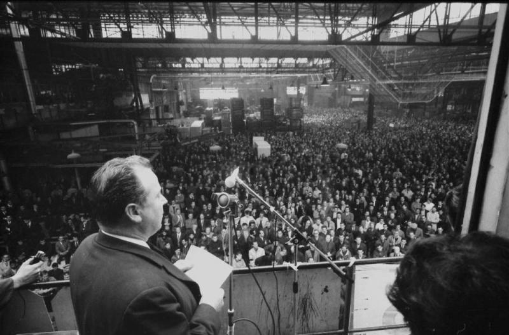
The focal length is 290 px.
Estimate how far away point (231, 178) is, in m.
2.184
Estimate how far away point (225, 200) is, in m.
2.066
